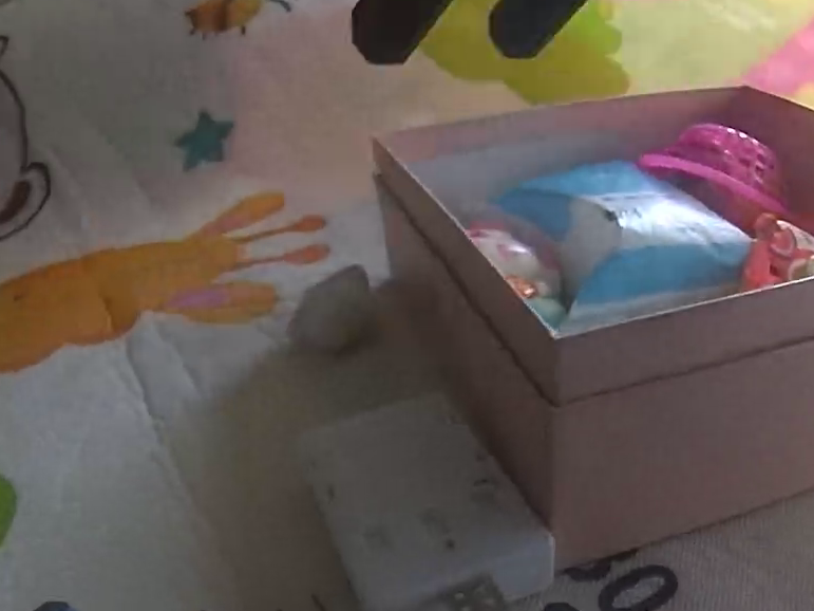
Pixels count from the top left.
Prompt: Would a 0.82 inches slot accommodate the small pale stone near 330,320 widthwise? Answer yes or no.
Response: No

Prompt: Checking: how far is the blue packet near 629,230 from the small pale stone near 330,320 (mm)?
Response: 120 millimetres

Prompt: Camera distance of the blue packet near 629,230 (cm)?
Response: The camera is 25.5 centimetres from the blue packet near 629,230.

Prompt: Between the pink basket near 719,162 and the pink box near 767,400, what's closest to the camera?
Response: It looks like the pink box is nearer.

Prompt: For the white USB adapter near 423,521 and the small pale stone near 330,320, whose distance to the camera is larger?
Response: That's the small pale stone.

